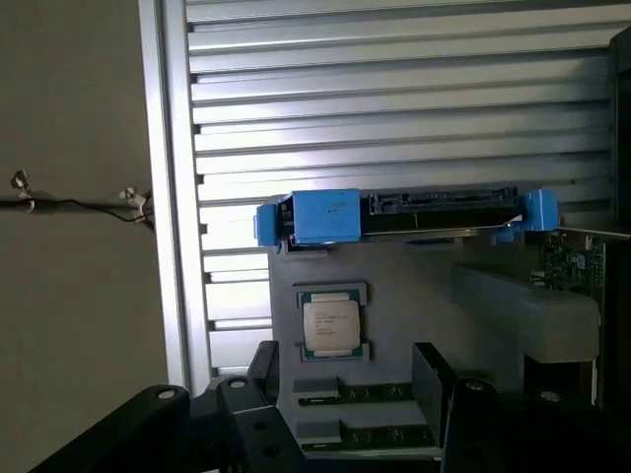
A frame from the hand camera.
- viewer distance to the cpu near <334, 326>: 0.287 m
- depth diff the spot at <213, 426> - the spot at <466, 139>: -0.206 m
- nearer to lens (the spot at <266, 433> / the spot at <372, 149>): the spot at <266, 433>
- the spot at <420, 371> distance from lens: 0.132 m
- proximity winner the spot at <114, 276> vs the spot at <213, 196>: the spot at <213, 196>
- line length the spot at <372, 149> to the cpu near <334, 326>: 0.139 m
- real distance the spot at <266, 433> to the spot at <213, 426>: 0.024 m
